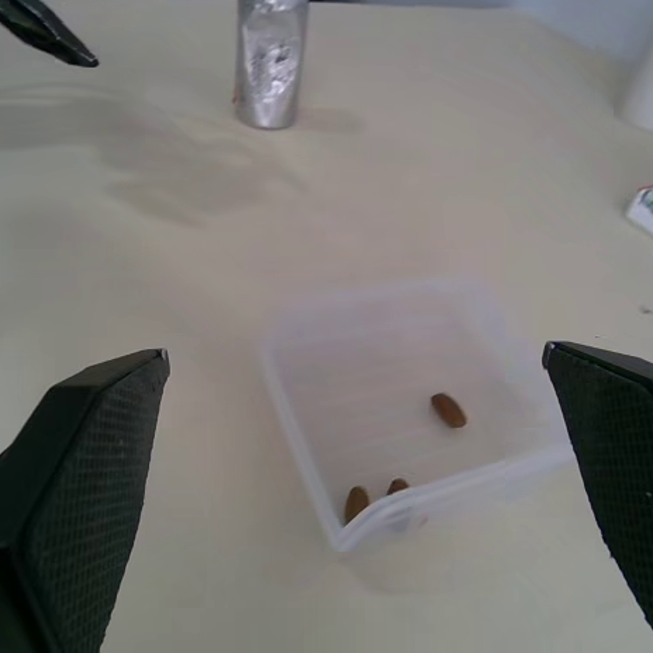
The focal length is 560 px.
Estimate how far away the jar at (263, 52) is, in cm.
44.1
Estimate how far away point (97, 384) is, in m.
0.076
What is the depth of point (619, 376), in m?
0.080
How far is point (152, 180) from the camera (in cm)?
39.9
